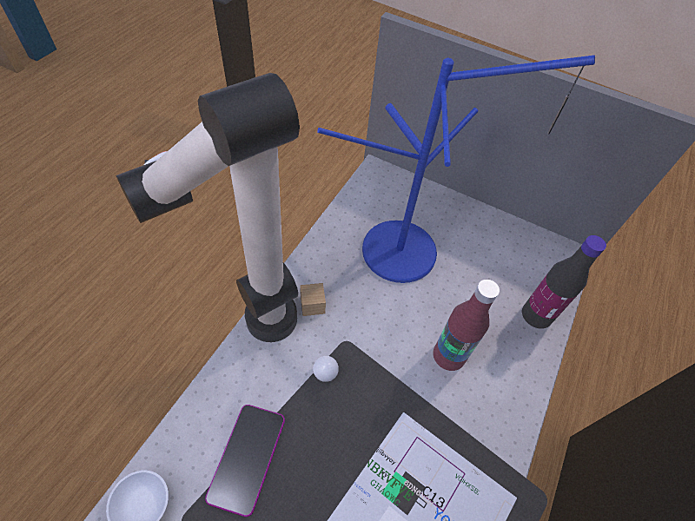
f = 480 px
Depth estimate for the bottle @ (562, 285), please. (in meters) Number only.
0.79
Depth estimate for the ball @ (326, 368), please. (in meters) Number only.
0.78
Depth estimate for the bowl @ (138, 497), please. (in meters) Number only.
0.69
Depth estimate for the surface at (86, 260), please. (in meters) Number only.
1.98
Depth estimate for the surface at (109, 231), please. (in meters) Number only.
2.07
